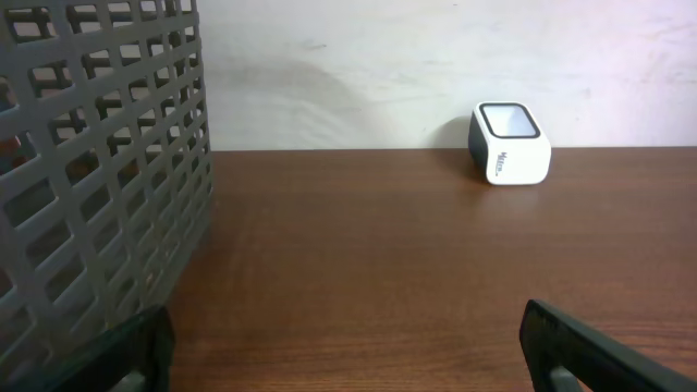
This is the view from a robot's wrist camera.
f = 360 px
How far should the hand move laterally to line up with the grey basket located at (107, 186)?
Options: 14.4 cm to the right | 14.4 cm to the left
14.4 cm to the left
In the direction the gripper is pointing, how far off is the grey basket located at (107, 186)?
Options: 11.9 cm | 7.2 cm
11.9 cm
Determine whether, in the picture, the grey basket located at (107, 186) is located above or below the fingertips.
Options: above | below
above
